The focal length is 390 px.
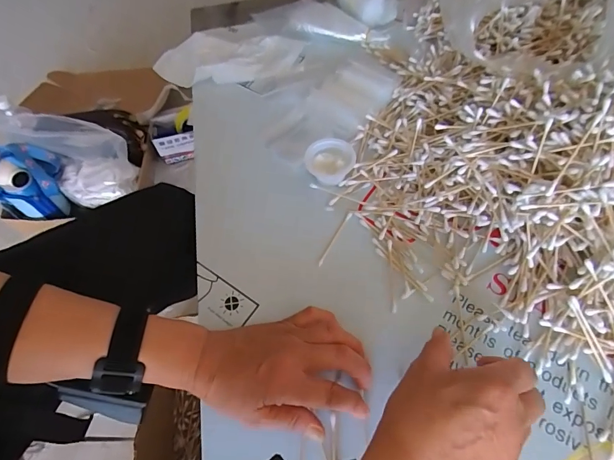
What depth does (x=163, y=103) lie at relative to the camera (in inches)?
43.02

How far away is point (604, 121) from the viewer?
1.021ft

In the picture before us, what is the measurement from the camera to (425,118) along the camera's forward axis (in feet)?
1.481

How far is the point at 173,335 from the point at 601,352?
0.357 m

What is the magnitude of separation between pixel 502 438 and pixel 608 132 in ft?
0.823

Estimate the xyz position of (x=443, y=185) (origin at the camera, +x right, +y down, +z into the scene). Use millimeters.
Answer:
(137, -45, 390)

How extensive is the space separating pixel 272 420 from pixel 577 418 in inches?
9.57

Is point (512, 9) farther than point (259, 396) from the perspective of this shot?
Yes

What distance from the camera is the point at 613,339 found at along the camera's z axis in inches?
12.94

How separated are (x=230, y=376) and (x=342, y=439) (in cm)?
10.6

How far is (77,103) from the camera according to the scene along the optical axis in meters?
1.246

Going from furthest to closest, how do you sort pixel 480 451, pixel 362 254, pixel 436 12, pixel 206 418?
pixel 436 12
pixel 362 254
pixel 206 418
pixel 480 451

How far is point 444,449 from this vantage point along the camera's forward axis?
240 mm

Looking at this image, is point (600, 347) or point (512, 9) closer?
point (600, 347)

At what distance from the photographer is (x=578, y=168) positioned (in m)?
0.325

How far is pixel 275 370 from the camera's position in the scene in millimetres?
299

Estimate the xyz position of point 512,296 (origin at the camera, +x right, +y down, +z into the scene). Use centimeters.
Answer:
(18.8, 6.1, 35.7)

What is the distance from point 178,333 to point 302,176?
20.8cm

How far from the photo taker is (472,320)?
0.354 m

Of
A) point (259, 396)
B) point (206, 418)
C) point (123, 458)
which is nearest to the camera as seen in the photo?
point (259, 396)

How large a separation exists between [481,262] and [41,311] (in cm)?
37.4

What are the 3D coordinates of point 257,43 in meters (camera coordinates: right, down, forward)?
(-0.071, -0.265, 0.549)

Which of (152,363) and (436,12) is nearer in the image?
(152,363)
